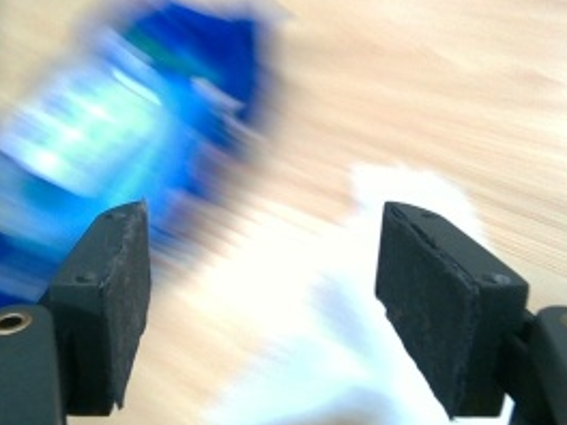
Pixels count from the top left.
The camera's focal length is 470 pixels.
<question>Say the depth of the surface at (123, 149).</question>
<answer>Somewhere near 0.207m.</answer>
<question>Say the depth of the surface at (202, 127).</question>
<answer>Somewhere near 0.215m.</answer>
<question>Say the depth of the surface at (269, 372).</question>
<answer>Somewhere near 0.170m.</answer>
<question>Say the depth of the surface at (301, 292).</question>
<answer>Somewhere near 0.186m.</answer>
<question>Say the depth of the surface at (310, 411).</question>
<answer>Somewhere near 0.161m.</answer>
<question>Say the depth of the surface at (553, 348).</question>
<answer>Somewhere near 0.066m.</answer>
